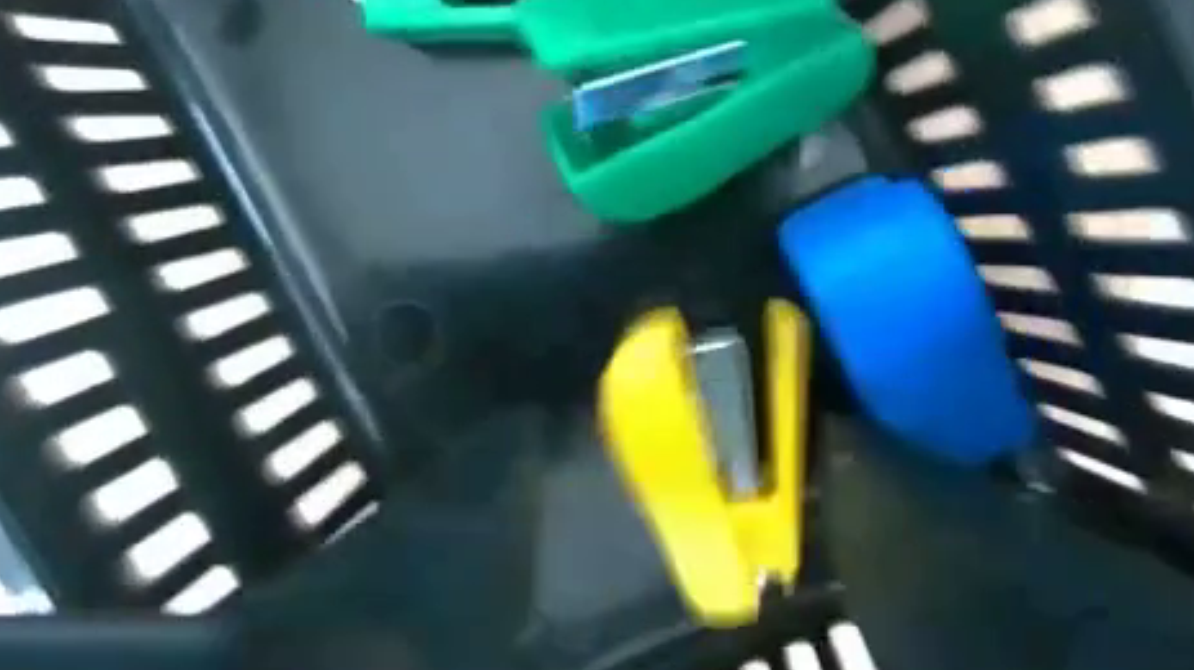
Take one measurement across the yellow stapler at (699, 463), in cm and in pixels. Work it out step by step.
True size: about 3.9 cm
Endpoints: (692, 610), (707, 332)
Size in the image = sqrt((707 - 692)^2 + (610 - 332)^2) = 278 px
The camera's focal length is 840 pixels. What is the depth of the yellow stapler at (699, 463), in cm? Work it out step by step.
Depth = focal length * true size / size in the image = 840 * 3.9 / 278 = 11.8 cm
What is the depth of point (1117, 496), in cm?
10.0
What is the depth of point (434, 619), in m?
0.062
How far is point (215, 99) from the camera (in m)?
0.122
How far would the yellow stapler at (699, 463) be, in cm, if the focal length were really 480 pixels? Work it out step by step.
Depth = focal length * true size / size in the image = 480 * 3.9 / 278 = 6.7 cm
